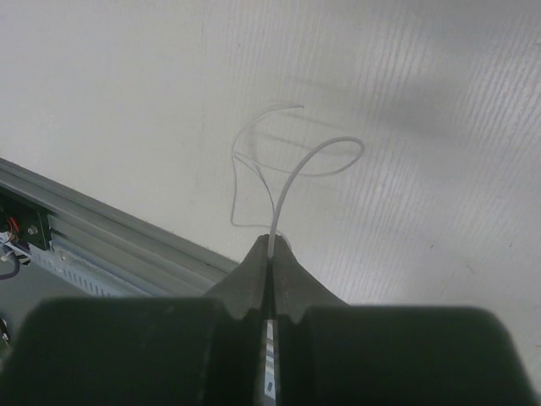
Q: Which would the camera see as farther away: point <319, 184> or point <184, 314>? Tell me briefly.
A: Point <319, 184> is deeper.
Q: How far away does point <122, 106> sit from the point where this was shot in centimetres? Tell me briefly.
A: Depth: 31.6 centimeters.
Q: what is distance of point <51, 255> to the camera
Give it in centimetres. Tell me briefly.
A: It's 47.3 centimeters away.
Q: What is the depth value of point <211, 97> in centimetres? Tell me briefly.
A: Roughly 27.4 centimeters from the viewpoint.
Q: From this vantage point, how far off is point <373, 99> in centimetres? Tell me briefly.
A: About 22.5 centimeters from the camera.
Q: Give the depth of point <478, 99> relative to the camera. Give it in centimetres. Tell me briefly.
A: The camera is 20.2 centimeters from point <478, 99>.
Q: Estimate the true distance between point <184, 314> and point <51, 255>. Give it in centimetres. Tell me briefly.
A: 55.0 centimeters or so.
